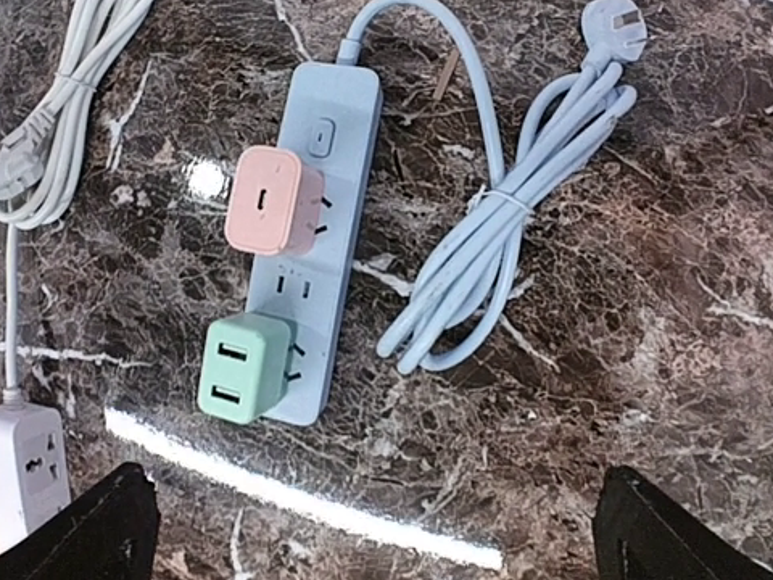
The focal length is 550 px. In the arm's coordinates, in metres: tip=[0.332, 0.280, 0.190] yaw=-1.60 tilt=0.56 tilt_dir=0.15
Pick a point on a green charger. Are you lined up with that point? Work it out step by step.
Green charger: pixel (242, 382)
Going straight down, the gripper lands at: (419, 364)
Gap right in the image ≈ -0.066 m
Gap up in the image ≈ 0.001 m
Image right, in the arm's axes = (cos(yaw), sin(yaw)) = (cos(-1.60), sin(-1.60)) = (-0.029, -1.000)
Image up, in the arm's axes = (-sin(yaw), cos(yaw)) = (1.000, -0.029)
Move = gap right × image right + gap up × image up = -0.066 × (-0.029, -1.000) + 0.001 × (1.000, -0.029) = (0.003, 0.066) m
Target = tip + move = (0.332, 0.280) + (0.003, 0.066) = (0.335, 0.346) m
Distance to move = √(0.003² + 0.066²) = 0.066 m
Lined up (within 0.02 m)? 0.066 ≥ 0.02, so no
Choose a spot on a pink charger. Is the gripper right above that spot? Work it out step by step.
Pink charger: pixel (274, 210)
Going straight down, the gripper lands at: (419, 364)
Gap right in the image ≈ -0.053 m
Gap up in the image ≈ 0.069 m
Image right, in the arm's axes = (cos(yaw), sin(yaw)) = (cos(-1.60), sin(-1.60)) = (-0.029, -1.000)
Image up, in the arm's axes = (-sin(yaw), cos(yaw)) = (1.000, -0.029)
Move = gap right × image right + gap up × image up = -0.053 × (-0.029, -1.000) + 0.069 × (1.000, -0.029) = (0.071, 0.051) m
Target = tip + move = (0.332, 0.280) + (0.071, 0.051) = (0.403, 0.331) m
Distance to move = √(0.071² + 0.051²) = 0.087 m
Lined up (within 0.02 m)? 0.087 ≥ 0.02, so no
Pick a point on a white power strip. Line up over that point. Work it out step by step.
White power strip: pixel (332, 113)
Going straight down, the gripper lands at: (419, 364)
Gap right in the image ≈ -0.039 m
Gap up in the image ≈ 0.121 m
Image right, in the arm's axes = (cos(yaw), sin(yaw)) = (cos(-1.60), sin(-1.60)) = (-0.029, -1.000)
Image up, in the arm's axes = (-sin(yaw), cos(yaw)) = (1.000, -0.029)
Move = gap right × image right + gap up × image up = -0.039 × (-0.029, -1.000) + 0.121 × (1.000, -0.029) = (0.122, 0.035) m
Target = tip + move = (0.332, 0.280) + (0.122, 0.035) = (0.454, 0.315) m
Distance to move = √(0.122² + 0.035²) = 0.127 m
Lined up before the move (within 0.02 m)? 0.127 ≥ 0.02, so no
